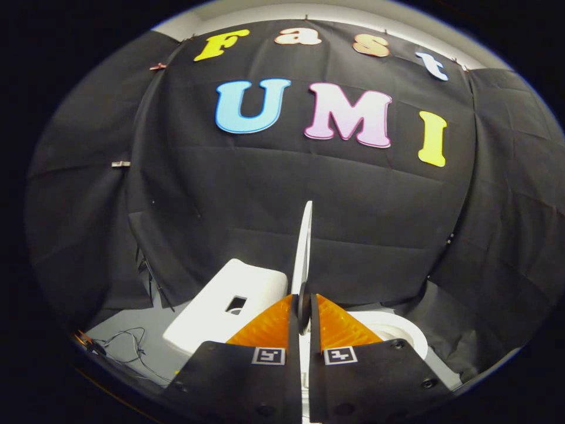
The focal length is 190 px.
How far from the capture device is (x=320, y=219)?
85.6 centimetres

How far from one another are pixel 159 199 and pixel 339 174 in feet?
3.179

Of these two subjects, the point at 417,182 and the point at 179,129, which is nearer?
the point at 417,182

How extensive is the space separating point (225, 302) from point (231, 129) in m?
0.790

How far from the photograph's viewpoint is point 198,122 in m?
0.781

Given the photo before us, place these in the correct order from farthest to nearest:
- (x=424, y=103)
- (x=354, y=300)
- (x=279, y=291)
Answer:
(x=354, y=300)
(x=424, y=103)
(x=279, y=291)

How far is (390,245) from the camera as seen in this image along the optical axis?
840 millimetres

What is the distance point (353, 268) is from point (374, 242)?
0.199 meters

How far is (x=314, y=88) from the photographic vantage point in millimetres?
672

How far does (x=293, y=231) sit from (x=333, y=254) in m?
0.241

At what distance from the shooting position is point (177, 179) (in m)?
0.888

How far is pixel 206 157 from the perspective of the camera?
0.832 meters

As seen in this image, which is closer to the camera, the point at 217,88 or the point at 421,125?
the point at 421,125

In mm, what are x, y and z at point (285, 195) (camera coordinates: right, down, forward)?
(14, -83, 844)

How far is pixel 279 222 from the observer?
890 mm

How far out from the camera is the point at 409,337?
38.9cm

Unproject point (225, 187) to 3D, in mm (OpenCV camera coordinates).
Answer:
(-273, -132, 870)

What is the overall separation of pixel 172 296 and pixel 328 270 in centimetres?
108.4

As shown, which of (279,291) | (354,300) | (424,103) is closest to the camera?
(279,291)

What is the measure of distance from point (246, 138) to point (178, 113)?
473mm

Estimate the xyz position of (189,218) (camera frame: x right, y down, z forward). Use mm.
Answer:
(-515, 40, 950)

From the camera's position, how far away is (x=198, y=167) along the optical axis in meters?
0.853

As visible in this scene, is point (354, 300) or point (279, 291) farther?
point (354, 300)
